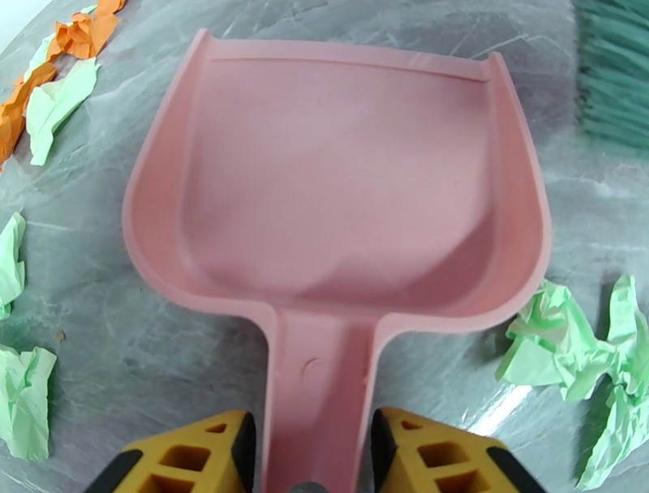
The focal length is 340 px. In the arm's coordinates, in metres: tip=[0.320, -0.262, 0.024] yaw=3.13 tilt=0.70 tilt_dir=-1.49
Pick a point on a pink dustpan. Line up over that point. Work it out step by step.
Pink dustpan: pixel (341, 179)
Spot straight below the gripper: (323, 421)
Gap right in the image: about 0.006 m
Gap up in the image: about 0.079 m
Image right, in the arm's axes = (cos(yaw), sin(yaw)) = (cos(3.13), sin(3.13)) = (-1.000, 0.012)
Image up, in the arm's axes = (-sin(yaw), cos(yaw)) = (-0.012, -1.000)
Move = gap right * image right + gap up * image up = 0.006 * (-1.000, 0.012) + 0.079 * (-0.012, -1.000) = (-0.007, -0.079) m
Goal = tip + move = (0.320, -0.262) + (-0.007, -0.079) = (0.313, -0.341) m
Length of the move = sqrt((-0.007)^2 + (-0.079)^2) = 0.079 m
Lined up to begin with (within 0.02 m)? 0.079 >= 0.02, so no
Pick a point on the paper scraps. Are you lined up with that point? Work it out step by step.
Paper scraps: pixel (559, 340)
Spot straight below the gripper: (323, 421)
Gap right in the image: about 0.078 m
Gap up in the image: about 0.020 m
Image right, in the arm's axes = (cos(yaw), sin(yaw)) = (cos(3.13), sin(3.13)) = (-1.000, 0.012)
Image up, in the arm's axes = (-sin(yaw), cos(yaw)) = (-0.012, -1.000)
Move = gap right * image right + gap up * image up = 0.078 * (-1.000, 0.012) + 0.020 * (-0.012, -1.000) = (-0.078, -0.019) m
Goal = tip + move = (0.320, -0.262) + (-0.078, -0.019) = (0.242, -0.281) m
Length of the move = sqrt((-0.078)^2 + (-0.019)^2) = 0.080 m
Lined up (within 0.02 m)? 0.080 >= 0.02, so no
